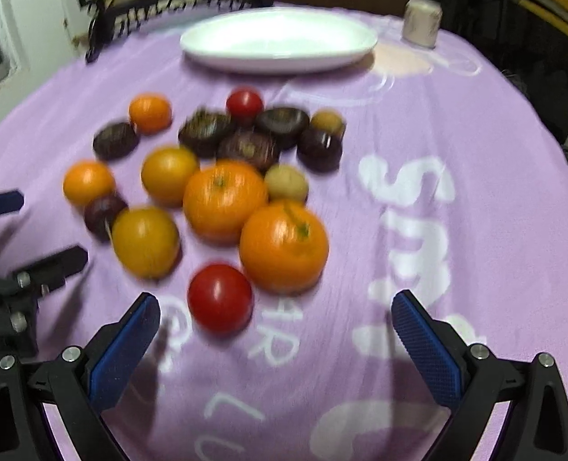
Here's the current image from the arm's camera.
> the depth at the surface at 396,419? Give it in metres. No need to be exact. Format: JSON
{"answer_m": 0.09}
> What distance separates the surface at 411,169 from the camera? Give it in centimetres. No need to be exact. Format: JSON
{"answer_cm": 18}
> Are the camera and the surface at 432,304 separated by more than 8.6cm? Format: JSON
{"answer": true}
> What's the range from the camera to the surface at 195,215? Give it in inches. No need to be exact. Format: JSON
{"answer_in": 5}
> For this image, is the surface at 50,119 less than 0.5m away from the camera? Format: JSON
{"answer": true}
